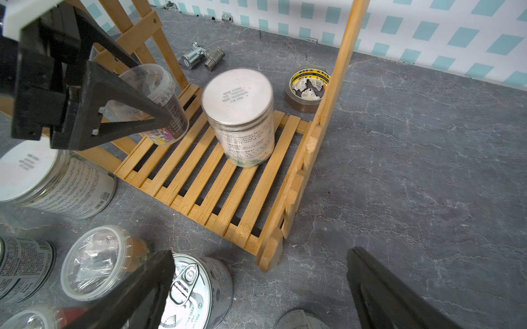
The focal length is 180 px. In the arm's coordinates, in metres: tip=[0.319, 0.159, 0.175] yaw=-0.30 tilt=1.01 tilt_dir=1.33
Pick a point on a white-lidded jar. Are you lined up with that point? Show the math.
White-lidded jar: pixel (240, 113)
Where the gripper would land, going straight down: (271, 272)
Error right in the picture ~ -0.028 m
Error up in the picture ~ 0.141 m
Picture right, in the arm's axes = (cos(yaw), sin(yaw)) = (cos(-0.30), sin(-0.30)) = (0.955, -0.296)
Picture up, in the arm's axes = (-sin(yaw), cos(yaw)) = (0.296, 0.955)
Move = error right * picture right + error up * picture up = -0.028 * (0.955, -0.296) + 0.141 * (0.296, 0.955) = (0.015, 0.143) m
New position = tip + move = (0.319, 0.159) + (0.015, 0.143) = (0.334, 0.302) m
Length of the move = sqrt(0.015**2 + 0.143**2) = 0.144 m
Lined up (within 0.02 m)? 0.144 >= 0.02, so no
